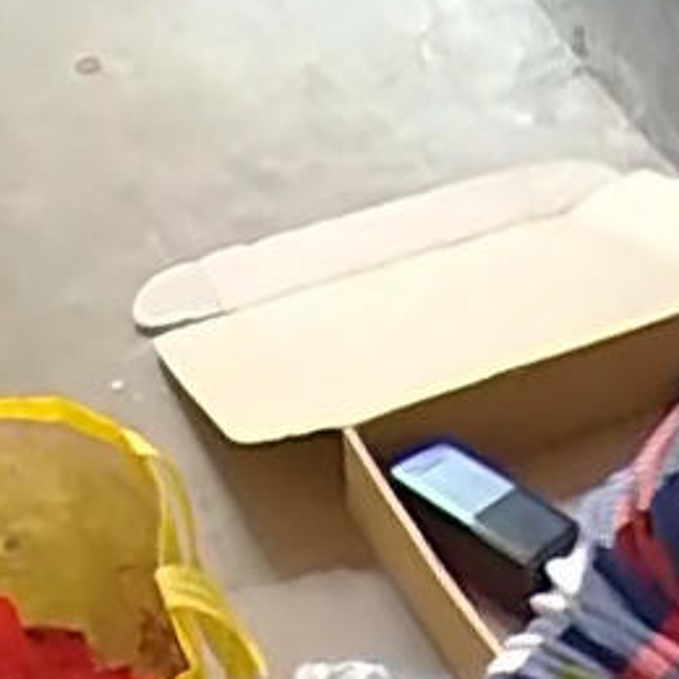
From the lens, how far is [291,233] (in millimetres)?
1309

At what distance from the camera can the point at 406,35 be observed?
60.65 inches

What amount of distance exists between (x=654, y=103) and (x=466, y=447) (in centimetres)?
41.3

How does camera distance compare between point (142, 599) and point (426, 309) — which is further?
point (426, 309)

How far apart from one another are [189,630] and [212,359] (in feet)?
1.744

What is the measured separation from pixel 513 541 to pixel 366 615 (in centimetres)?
11.1

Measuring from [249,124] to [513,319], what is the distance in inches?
12.49

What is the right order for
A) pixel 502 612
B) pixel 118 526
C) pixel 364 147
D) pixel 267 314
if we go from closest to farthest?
pixel 118 526, pixel 502 612, pixel 267 314, pixel 364 147

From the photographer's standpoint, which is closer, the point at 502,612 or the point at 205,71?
the point at 502,612

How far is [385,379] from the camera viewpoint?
4.162 feet

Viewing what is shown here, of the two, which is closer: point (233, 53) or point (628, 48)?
point (628, 48)

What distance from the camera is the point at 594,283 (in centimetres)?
130.6

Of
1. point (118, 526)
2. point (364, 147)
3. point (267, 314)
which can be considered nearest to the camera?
point (118, 526)

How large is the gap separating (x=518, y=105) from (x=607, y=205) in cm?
18.9

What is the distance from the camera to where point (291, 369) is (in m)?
1.240

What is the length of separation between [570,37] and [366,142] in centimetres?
22.6

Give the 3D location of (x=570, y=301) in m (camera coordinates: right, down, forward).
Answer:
(0.189, -0.031, 1.303)

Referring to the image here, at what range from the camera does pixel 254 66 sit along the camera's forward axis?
1.494m

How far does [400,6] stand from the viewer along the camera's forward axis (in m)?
1.587

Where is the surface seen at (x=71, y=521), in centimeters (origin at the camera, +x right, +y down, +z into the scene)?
(-14.2, 9.7, 83.3)

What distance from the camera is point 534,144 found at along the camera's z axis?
4.544 feet

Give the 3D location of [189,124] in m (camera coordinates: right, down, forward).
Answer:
(-0.138, -0.197, 1.440)

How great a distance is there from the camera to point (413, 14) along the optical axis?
1573mm
